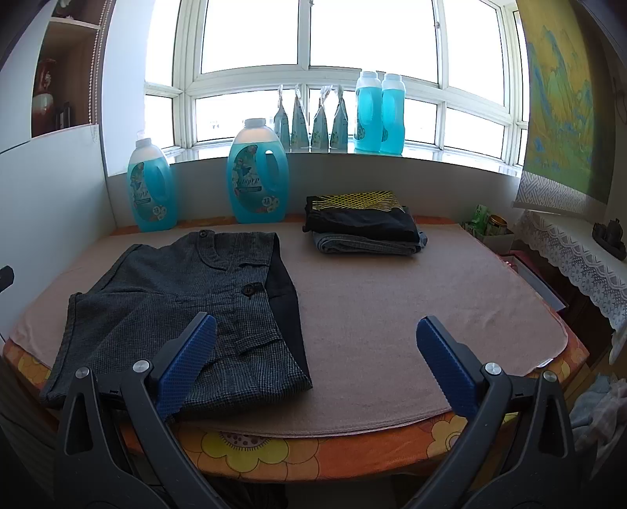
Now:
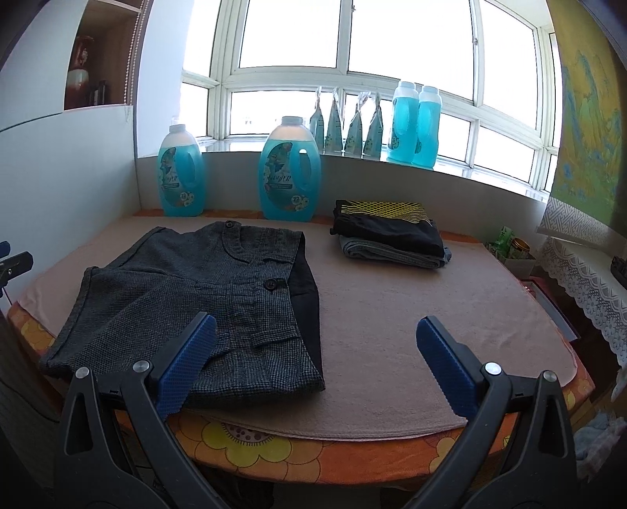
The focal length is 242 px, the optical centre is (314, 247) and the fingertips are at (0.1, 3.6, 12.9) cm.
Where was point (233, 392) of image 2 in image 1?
[223, 400]
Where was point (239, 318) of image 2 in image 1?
[221, 327]
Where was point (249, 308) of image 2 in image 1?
[230, 316]
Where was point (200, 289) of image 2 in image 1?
[181, 302]
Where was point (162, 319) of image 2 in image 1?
[148, 337]
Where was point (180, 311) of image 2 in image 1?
[164, 328]
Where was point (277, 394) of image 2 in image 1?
[265, 398]
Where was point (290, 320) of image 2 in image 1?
[271, 324]
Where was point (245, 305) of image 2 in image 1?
[226, 313]
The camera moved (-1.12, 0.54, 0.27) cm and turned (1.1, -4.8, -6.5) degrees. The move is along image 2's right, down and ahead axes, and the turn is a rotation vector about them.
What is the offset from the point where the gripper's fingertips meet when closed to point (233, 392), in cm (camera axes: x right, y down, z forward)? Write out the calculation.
In image 1: (223, 400)
Lens distortion: too large to triangulate
Depth ≈ 17.6 cm
Right of the camera ≈ -7.1 cm
Down from the camera ≈ 12.7 cm
Offset = (right, down, depth) - fingertips = (-7.1, 12.7, 17.6) - (0.1, 3.6, 12.9) = (-7.2, 9.1, 4.7) cm
Would the fingertips close on that exact spot? no
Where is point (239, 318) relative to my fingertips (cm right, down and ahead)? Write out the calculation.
In image 1: (221, 327)
Lens distortion: small
Corrected for the turn = (221, 327) rotated by (-1.1, 4.8, 6.5) degrees = (235, 320)
Disparity in x = 235 - 239 = -4 px, too small to triangulate
Depth ≈ 27.6 cm
Right of the camera ≈ -9.2 cm
Down from the camera ≈ 8.7 cm
Offset = (right, down, depth) - fingertips = (-9.2, 8.7, 27.6) - (0.1, 3.6, 12.9) = (-9.3, 5.1, 14.7) cm
Would the fingertips close on that exact spot? no
